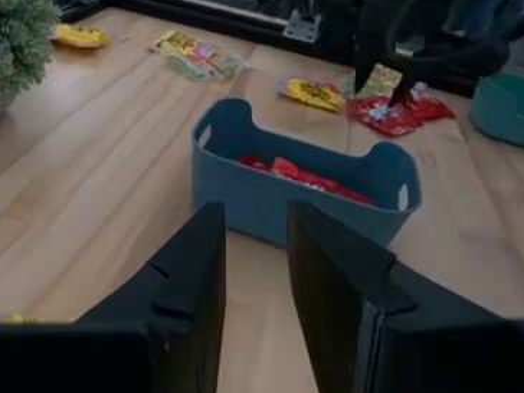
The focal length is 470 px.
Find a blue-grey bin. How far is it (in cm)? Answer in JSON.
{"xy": [376, 174], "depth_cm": 37.6}
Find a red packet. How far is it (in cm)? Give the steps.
Position in the image: (393, 120)
Edge pixels: (356, 99), (413, 130)
Apparent size = √((413 - 356)² + (130 - 99)²) = 65 px
Actual size ≈ 7.5 cm
Depth = focal length · actual size / apparent size = 470 · 7.5 / 65 = 54.2 cm
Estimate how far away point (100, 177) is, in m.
0.352
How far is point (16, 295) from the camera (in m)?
0.249
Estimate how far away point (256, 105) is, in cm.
51.8
